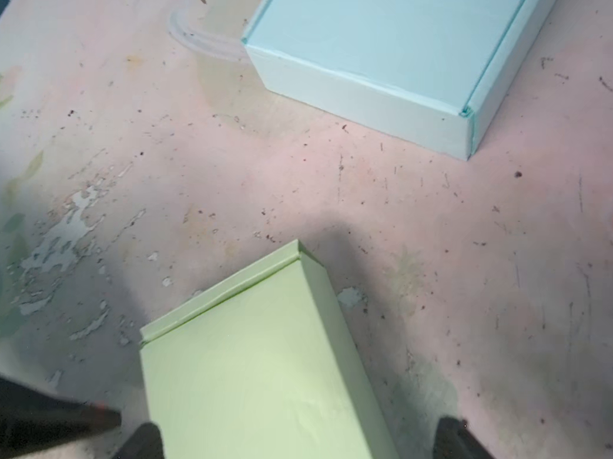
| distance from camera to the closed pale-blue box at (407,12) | 21 cm |
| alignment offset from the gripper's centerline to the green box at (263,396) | Left 1 cm, down 6 cm |
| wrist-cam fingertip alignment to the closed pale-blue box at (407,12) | Right 6 cm, up 8 cm |
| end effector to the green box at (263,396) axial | 7 cm |
